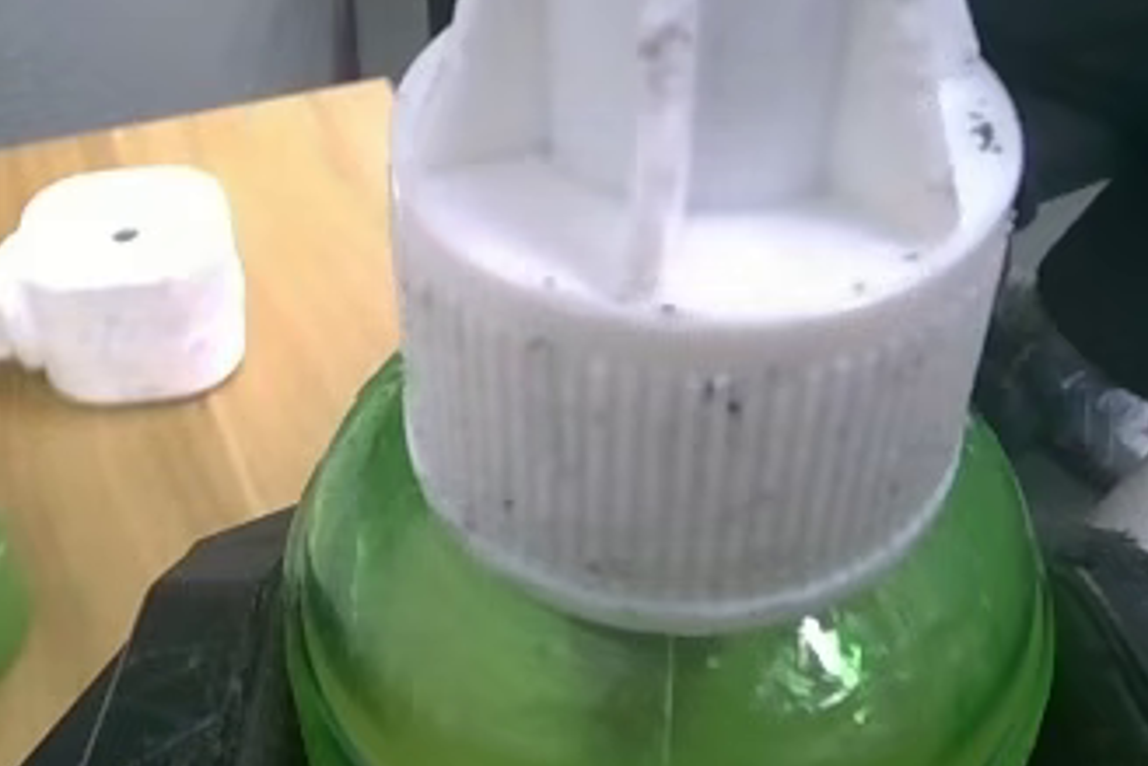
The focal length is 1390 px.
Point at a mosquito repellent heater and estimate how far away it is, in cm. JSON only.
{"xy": [106, 292], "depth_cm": 35.8}
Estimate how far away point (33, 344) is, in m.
0.373
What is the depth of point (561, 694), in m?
0.061
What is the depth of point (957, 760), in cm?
6.5
